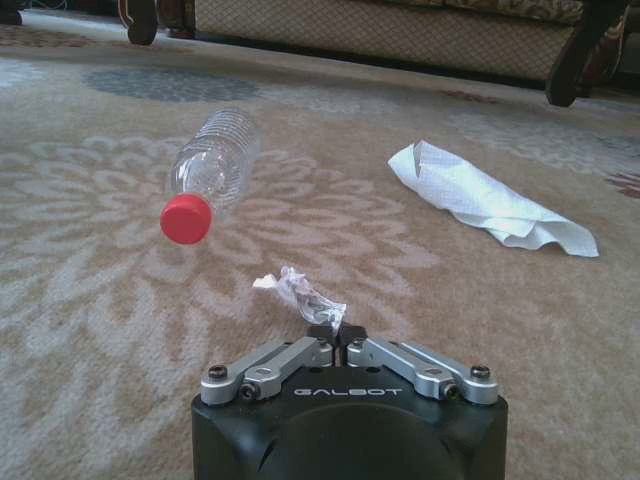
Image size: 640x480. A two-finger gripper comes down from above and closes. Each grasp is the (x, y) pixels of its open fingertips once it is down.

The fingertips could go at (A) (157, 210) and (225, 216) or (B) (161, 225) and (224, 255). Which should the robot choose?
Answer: B

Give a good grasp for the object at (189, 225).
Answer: [[146, 242], [226, 238]]

